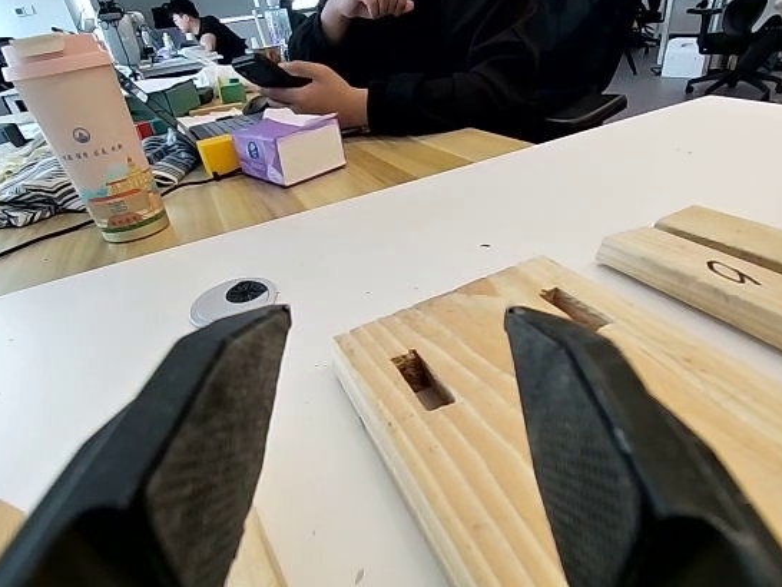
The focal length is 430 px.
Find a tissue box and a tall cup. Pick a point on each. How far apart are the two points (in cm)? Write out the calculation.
Tissue box: pixel (281, 153), depth ≈ 51.3 cm
Tall cup: pixel (62, 72), depth ≈ 36.7 cm
Offset in the image plane ≈ 15.3 cm
Depth offset = 51.3 - 36.7 = 14.6 cm
Straight-line distance = sqrt(offset in the image plane^2 + depth offset^2) = sqrt(15.3^2 + 14.6^2) = 21.1 cm
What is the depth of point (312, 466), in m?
0.184
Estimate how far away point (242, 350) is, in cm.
7.6
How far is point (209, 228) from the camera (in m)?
0.454
